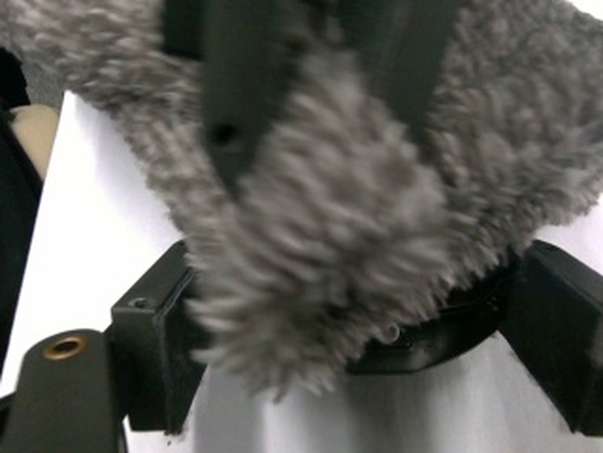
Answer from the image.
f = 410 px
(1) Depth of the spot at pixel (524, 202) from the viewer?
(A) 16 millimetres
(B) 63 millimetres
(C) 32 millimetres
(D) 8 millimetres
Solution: B
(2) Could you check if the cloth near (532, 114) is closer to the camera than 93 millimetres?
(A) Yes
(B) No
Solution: A
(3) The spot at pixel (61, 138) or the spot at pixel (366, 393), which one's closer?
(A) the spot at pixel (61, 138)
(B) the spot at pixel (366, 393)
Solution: B
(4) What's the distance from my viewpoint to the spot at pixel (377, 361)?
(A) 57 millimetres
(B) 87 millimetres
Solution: B
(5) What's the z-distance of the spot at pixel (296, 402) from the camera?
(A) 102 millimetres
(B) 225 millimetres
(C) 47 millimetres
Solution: A
